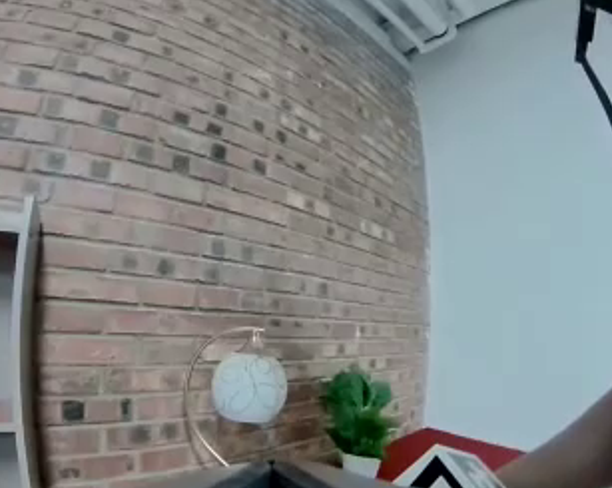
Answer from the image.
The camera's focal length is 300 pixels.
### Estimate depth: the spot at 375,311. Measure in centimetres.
103.9 cm

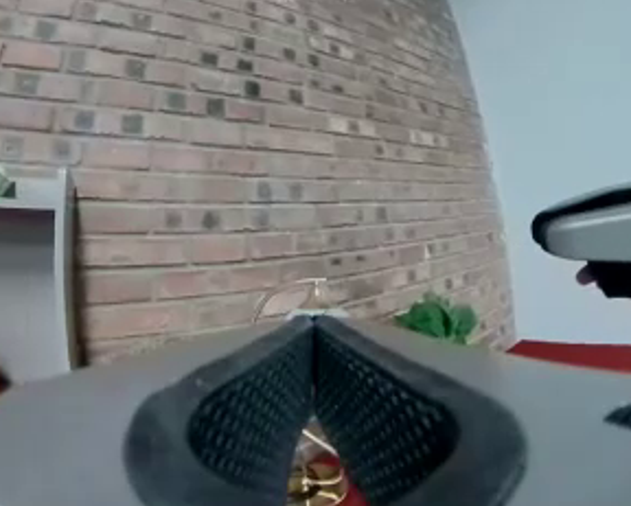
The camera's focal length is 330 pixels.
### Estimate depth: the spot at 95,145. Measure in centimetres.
49.9 cm

